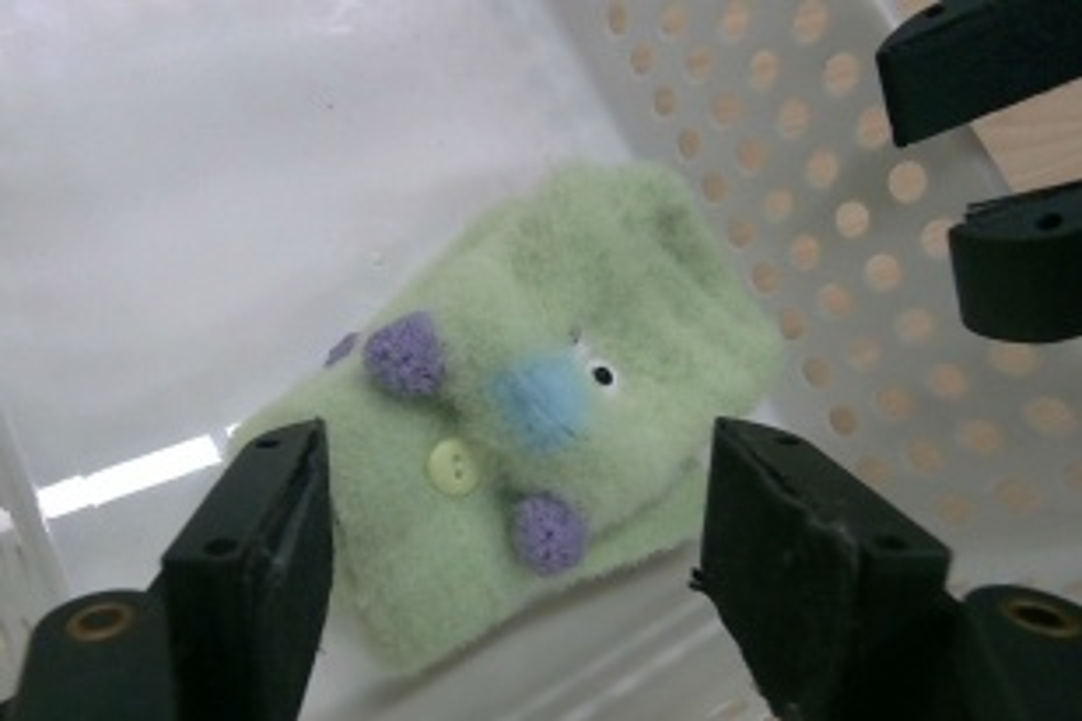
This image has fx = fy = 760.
What would you say the width of the purple pompom at (x=548, y=519) is? Answer in inches. Number only.
0.6

i need the depth for the purple pompom at (x=548, y=519)
Answer in inches. Number only.
5.7

